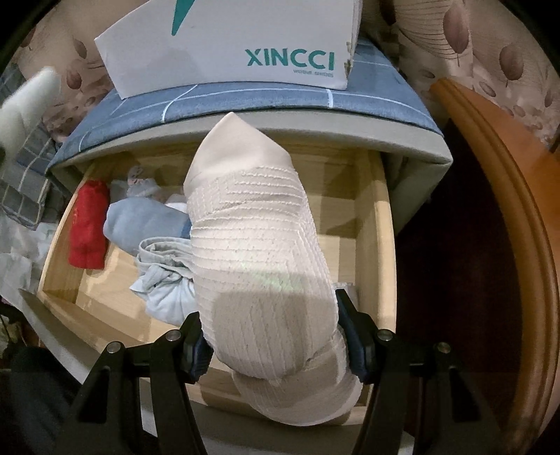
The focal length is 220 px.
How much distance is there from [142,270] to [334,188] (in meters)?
0.227

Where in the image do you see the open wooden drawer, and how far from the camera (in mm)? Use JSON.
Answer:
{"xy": [380, 223], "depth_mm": 154}

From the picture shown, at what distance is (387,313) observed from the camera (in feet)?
0.413

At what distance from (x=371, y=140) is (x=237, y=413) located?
0.201 metres

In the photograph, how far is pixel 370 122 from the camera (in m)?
0.116

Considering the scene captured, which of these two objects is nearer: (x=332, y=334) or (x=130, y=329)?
(x=332, y=334)

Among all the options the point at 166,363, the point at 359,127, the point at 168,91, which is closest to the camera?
the point at 166,363

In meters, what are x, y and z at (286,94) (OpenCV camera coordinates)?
(0.005, -0.096, 0.123)

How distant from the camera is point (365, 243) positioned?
0.602 ft

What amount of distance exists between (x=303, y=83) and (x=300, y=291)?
0.152 m

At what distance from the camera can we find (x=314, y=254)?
8.0cm

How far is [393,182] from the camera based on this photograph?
6.87 inches

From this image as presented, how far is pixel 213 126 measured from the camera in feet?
0.409

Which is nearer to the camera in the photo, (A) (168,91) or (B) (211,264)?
(B) (211,264)

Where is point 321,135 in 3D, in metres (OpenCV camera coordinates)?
(0.025, -0.061, 0.118)

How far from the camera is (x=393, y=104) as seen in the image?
0.395 feet

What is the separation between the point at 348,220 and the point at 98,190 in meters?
0.330

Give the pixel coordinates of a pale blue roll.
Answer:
[139,221]

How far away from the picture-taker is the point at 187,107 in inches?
5.06
